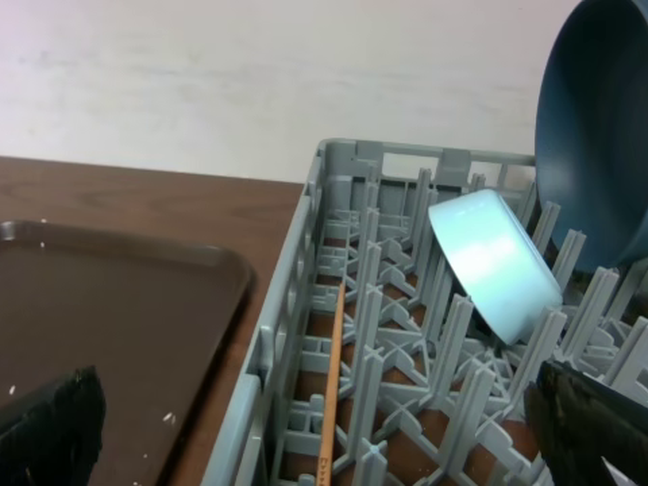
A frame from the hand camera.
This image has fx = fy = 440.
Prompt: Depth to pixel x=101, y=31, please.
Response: Pixel x=101, y=31 sits 0.543 metres from the camera.

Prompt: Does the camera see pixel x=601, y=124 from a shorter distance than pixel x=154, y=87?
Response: yes

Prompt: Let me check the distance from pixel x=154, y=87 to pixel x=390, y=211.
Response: The straight-line distance between pixel x=154, y=87 and pixel x=390, y=211 is 0.352 metres.

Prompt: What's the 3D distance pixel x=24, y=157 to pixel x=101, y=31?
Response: The 3D distance between pixel x=24, y=157 and pixel x=101, y=31 comes to 0.237 metres.

